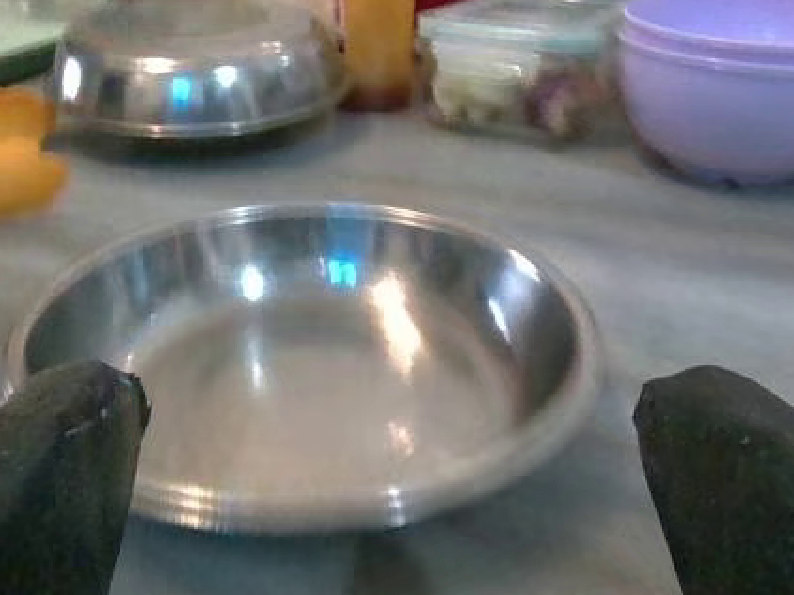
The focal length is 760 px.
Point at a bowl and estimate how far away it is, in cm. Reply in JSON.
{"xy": [307, 356], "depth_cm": 22.8}
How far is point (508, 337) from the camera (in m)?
0.209
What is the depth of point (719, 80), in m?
0.323
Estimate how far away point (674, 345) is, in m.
0.243
